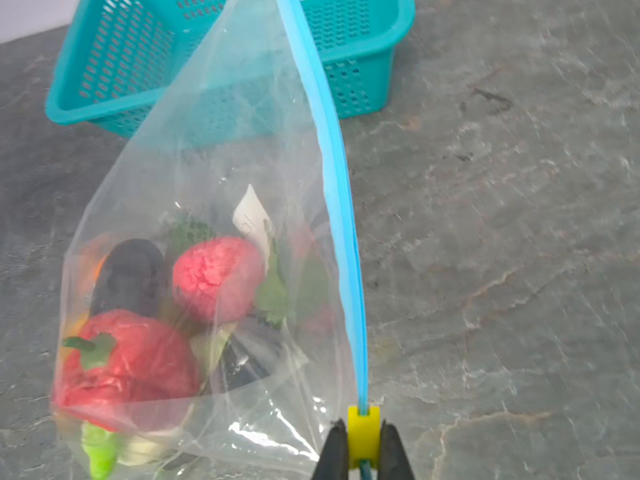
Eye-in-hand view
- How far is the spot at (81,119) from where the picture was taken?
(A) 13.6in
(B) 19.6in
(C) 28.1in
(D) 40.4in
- (A) 13.6in
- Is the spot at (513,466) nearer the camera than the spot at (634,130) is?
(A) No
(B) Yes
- (B) Yes
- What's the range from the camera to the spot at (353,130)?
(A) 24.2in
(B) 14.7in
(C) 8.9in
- (B) 14.7in
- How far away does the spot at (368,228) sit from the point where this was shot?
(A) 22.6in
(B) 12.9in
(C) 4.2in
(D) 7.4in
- (B) 12.9in
